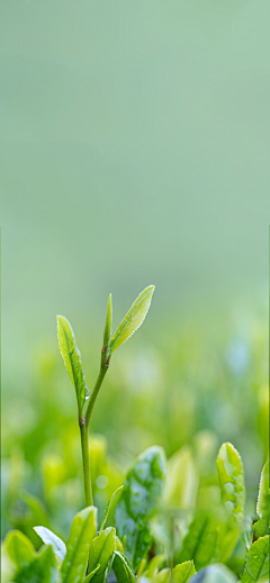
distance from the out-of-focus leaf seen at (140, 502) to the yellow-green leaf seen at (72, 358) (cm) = 7.5
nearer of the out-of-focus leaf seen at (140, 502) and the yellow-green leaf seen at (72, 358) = yellow-green leaf
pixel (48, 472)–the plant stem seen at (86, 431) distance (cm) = 14.6
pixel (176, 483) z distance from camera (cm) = 32.3
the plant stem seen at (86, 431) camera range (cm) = 22.5
